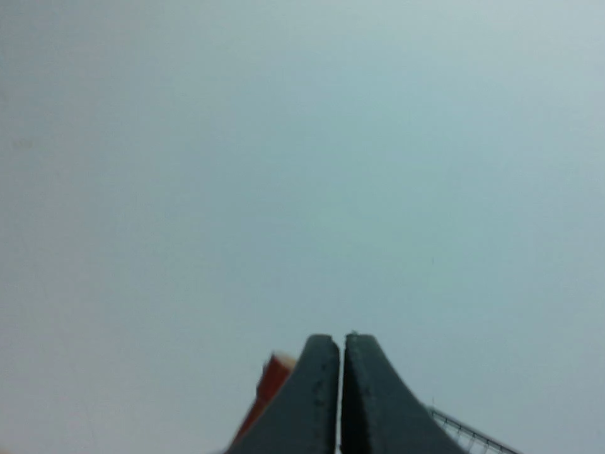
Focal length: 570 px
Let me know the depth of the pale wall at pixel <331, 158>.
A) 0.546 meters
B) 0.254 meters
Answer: A
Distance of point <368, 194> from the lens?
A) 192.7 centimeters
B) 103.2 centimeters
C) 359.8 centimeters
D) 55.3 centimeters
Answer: D
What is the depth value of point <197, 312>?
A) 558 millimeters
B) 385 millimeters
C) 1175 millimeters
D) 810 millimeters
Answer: A
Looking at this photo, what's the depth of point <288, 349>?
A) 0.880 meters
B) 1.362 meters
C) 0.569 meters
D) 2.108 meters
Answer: C
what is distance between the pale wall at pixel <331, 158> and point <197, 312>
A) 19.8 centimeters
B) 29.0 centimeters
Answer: A
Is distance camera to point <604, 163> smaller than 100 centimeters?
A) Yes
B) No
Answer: A
